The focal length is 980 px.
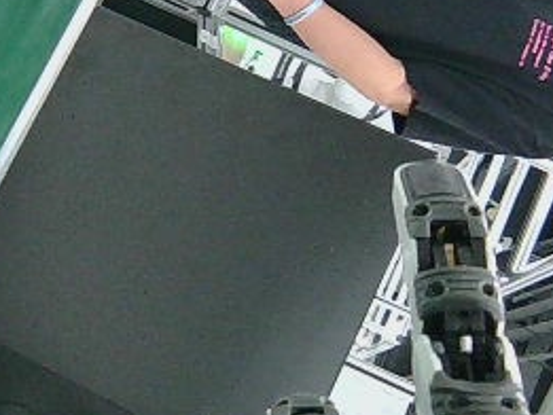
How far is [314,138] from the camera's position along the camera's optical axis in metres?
0.550

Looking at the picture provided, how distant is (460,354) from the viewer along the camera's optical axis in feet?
0.632

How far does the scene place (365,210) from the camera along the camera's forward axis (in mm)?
551

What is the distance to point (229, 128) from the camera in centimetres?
55.4

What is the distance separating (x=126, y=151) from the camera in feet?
1.837

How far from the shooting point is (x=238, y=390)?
0.564m

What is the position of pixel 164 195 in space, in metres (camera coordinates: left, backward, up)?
(0.064, -0.560, 0.007)

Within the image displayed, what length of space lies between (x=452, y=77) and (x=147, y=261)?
3.825 feet

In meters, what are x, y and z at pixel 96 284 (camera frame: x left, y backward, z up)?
(0.105, -0.567, -0.045)

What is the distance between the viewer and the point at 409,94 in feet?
5.375

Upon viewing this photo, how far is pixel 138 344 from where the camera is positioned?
0.567 m

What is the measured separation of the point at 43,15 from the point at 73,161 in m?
0.343

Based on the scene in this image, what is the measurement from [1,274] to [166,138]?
12.7cm

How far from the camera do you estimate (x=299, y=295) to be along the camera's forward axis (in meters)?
0.557

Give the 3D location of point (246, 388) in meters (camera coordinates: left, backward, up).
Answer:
(0.017, -0.563, -0.104)
